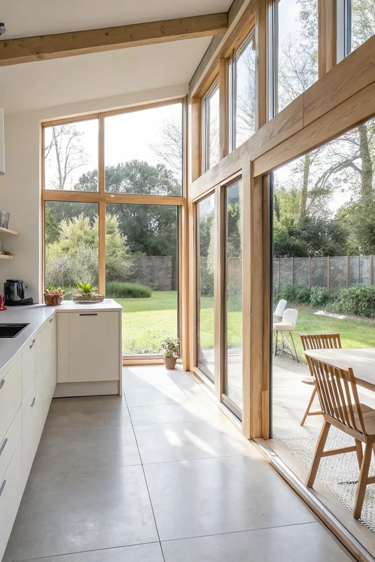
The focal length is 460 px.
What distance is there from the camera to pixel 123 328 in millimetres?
5730

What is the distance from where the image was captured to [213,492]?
110 inches

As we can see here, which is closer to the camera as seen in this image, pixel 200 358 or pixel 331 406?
pixel 331 406

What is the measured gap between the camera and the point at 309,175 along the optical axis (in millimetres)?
2666

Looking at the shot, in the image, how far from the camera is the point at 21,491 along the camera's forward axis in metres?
2.55

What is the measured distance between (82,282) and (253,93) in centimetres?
305

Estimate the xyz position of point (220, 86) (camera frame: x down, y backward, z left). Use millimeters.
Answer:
(-1853, -4252, -311)

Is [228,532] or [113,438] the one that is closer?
[228,532]

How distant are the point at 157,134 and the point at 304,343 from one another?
12.5 ft

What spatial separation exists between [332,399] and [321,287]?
61 cm

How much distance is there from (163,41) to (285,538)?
147 inches

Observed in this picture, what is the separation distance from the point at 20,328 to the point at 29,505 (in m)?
1.20

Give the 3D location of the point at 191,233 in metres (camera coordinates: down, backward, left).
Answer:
(-0.59, -5.63, -0.05)

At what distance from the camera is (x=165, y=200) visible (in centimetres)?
573

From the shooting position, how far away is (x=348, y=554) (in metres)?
2.22

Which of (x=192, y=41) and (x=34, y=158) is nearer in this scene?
(x=192, y=41)

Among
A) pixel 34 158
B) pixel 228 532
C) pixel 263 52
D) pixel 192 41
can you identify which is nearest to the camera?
pixel 228 532

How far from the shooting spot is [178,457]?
3.27m

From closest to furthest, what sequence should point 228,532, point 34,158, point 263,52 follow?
point 228,532 < point 263,52 < point 34,158

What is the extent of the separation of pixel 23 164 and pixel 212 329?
2.79 metres

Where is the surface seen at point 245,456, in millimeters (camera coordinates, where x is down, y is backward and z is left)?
(1202, -3278, -398)

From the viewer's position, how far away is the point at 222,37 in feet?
13.1

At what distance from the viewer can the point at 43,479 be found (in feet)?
9.71
